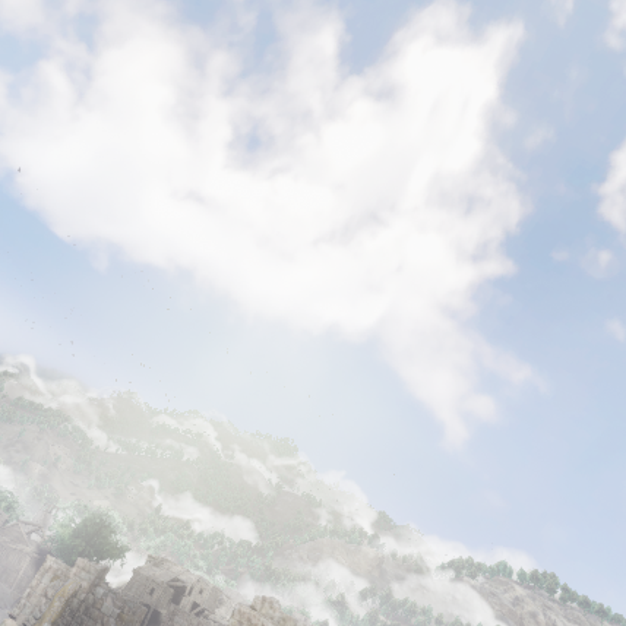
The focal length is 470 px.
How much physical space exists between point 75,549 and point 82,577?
5173 centimetres

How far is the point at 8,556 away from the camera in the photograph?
62.8 meters

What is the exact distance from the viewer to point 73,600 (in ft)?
69.2

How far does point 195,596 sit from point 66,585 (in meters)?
53.6

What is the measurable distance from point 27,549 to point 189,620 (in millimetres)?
27753

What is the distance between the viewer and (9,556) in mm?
62808

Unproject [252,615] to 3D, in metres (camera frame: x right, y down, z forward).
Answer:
(-1.78, 8.39, 12.78)

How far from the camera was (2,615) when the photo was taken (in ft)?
161

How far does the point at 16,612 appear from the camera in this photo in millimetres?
29037

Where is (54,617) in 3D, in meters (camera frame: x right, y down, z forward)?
(-11.73, 13.77, 19.91)

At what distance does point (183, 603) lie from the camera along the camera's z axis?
215ft

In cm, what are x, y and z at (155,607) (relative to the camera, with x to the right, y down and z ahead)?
(-2194, 4048, 6190)

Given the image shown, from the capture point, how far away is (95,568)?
22.0 metres

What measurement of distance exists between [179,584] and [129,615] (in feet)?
138

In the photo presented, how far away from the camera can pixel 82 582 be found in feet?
70.8

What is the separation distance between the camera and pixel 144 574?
63.7 metres
